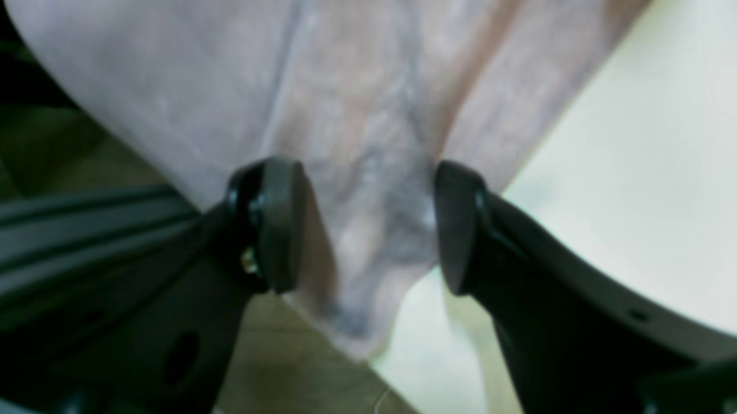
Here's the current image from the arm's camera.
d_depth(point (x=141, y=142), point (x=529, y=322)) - 2.6 inches.
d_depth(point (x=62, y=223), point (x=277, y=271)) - 4.1 inches.
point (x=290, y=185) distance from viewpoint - 3.4 inches.
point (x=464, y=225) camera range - 3.3 inches.
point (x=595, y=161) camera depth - 3.8 inches.
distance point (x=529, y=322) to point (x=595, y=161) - 2.3 inches.
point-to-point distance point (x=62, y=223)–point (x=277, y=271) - 7.6 inches.
